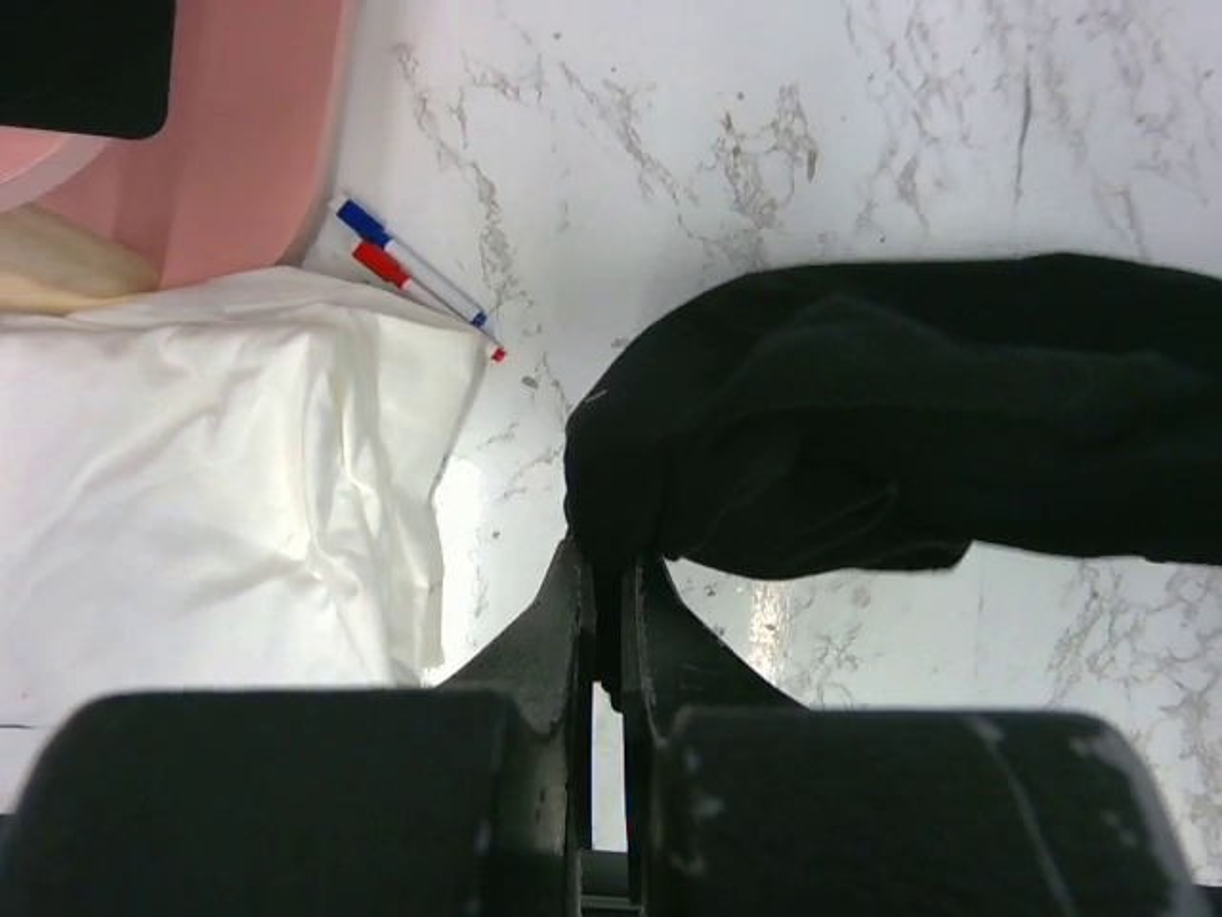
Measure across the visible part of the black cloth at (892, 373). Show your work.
True size ≈ 18.4 cm
Endpoints: (889, 264), (900, 570)
Size in the image = √((900 − 889)² + (570 − 264)²) = 306 px
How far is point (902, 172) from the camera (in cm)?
46.9
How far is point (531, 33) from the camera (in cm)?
45.3
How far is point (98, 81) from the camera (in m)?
0.247
